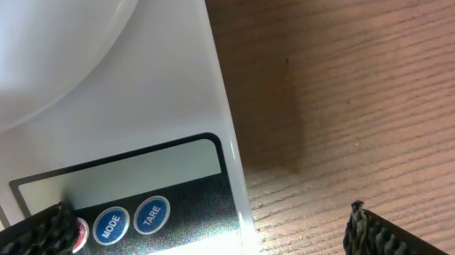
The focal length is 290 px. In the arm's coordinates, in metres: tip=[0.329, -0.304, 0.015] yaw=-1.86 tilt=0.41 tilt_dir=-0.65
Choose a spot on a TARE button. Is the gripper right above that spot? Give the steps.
TARE button: pixel (152, 212)
Going straight down, the gripper lands at: (208, 219)
Gap right in the picture ~ -0.019 m
Gap up in the picture ~ 0.004 m
Picture right, in the arm's axes = (cos(yaw), sin(yaw)) = (cos(-1.86), sin(-1.86)) = (-0.285, -0.958)
Picture up, in the arm's axes = (-sin(yaw), cos(yaw)) = (0.958, -0.285)
Move = gap right * picture right + gap up * picture up = -0.019 * (-0.285, -0.958) + 0.004 * (0.958, -0.285) = (0.009, 0.017) m
Goal = tip + move = (0.329, -0.304) + (0.009, 0.017) = (0.338, -0.287) m
Distance to move = sqrt(0.009**2 + 0.017**2) = 0.019 m
Lined up (within 0.02 m)? 0.019 < 0.02, so yes
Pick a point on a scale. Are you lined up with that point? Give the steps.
Scale: pixel (125, 151)
Going straight down, the gripper lands at: (208, 219)
Gap right in the picture ~ -0.027 m
Gap up in the picture ~ 0.025 m
Picture right, in the arm's axes = (cos(yaw), sin(yaw)) = (cos(-1.86), sin(-1.86)) = (-0.285, -0.958)
Picture up, in the arm's axes = (-sin(yaw), cos(yaw)) = (0.958, -0.285)
Move = gap right * picture right + gap up * picture up = -0.027 * (-0.285, -0.958) + 0.025 * (0.958, -0.285) = (0.032, 0.019) m
Goal = tip + move = (0.329, -0.304) + (0.032, 0.019) = (0.361, -0.285) m
Distance to move = sqrt(0.032**2 + 0.019**2) = 0.037 m
Lined up (within 0.02 m)? 0.037 >= 0.02, so no
